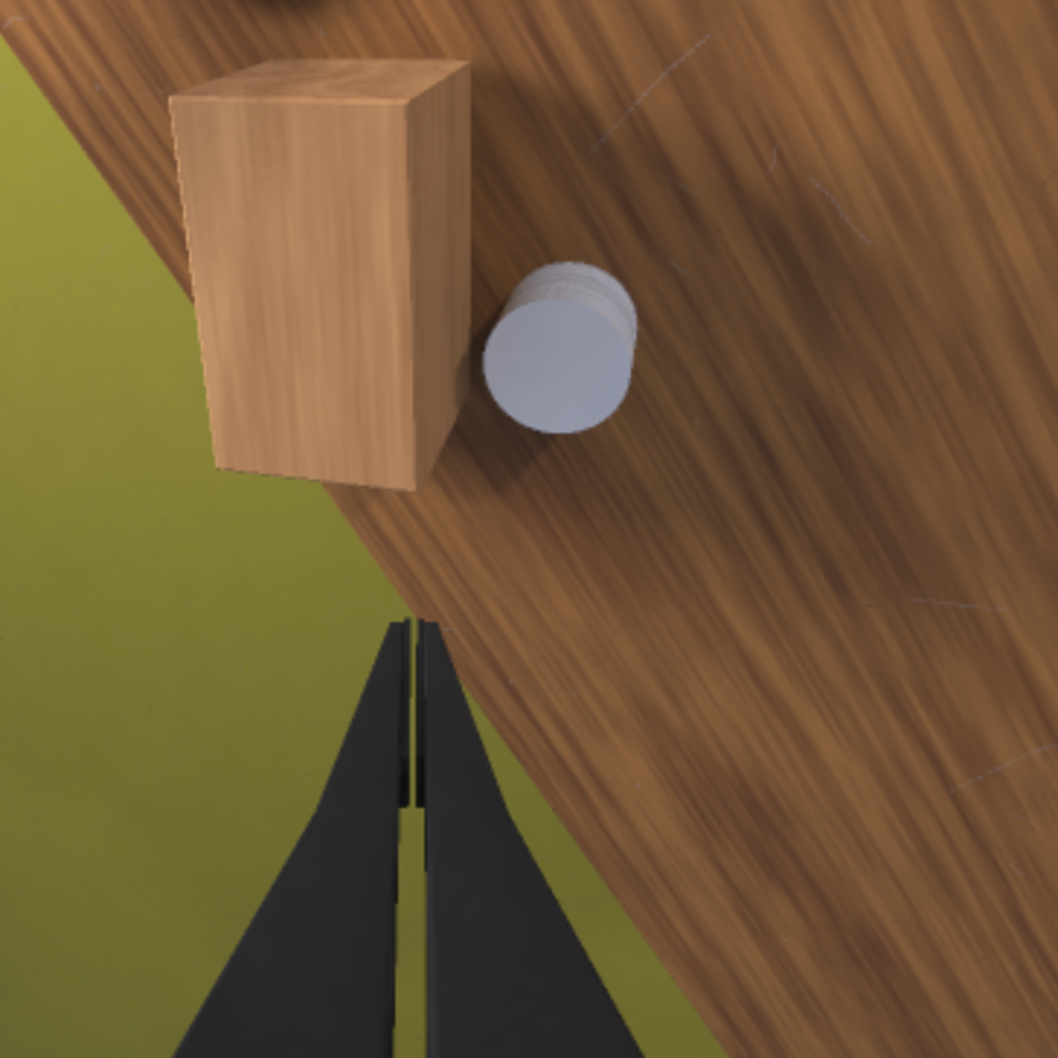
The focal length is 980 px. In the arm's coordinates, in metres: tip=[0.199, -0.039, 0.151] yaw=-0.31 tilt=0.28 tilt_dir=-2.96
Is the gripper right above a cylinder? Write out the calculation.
Cylinder: at (562, 350)
Spot straight below the gripper: (524, 357)
Error right in the image ≈ 0.010 m
Error up in the image ≈ 0.003 m
Image right, in the arm's axes = (cos(yaw), sin(yaw)) = (cos(-0.31), sin(-0.31)) = (0.952, -0.305)
Image up, in the arm's axes = (-sin(yaw), cos(yaw)) = (0.305, 0.952)
Move = error right × image right + error up × image up = 0.010 × (0.952, -0.305) + 0.003 × (0.305, 0.952) = (0.010, 0.000) m
New position = tip + move = (0.199, -0.039) + (0.010, 0.000) = (0.209, -0.039) m
Length of the move = √(0.010² + 0.000²) = 0.010 m
Lined up (within 0.02 m)? 0.010 < 0.02, so yes
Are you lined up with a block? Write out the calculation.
Block: at (329, 263)
Spot straight below the gripper: (524, 357)
Error right in the image ≈ -0.042 m
Error up in the image ≈ 0.034 m
Image right, in the arm's axes = (cos(yaw), sin(yaw)) = (cos(-0.31), sin(-0.31)) = (0.952, -0.305)
Image up, in the arm's axes = (-sin(yaw), cos(yaw)) = (0.305, 0.952)
Move = error right × image right + error up × image up = -0.042 × (0.952, -0.305) + 0.034 × (0.305, 0.952) = (-0.030, 0.045) m
New position = tip + move = (0.199, -0.039) + (-0.030, 0.045) = (0.169, 0.006) m
Length of the move = √((-0.030)² + 0.045²) = 0.054 m
Lined up (within 0.02 m)? 0.054 ≥ 0.02, so no
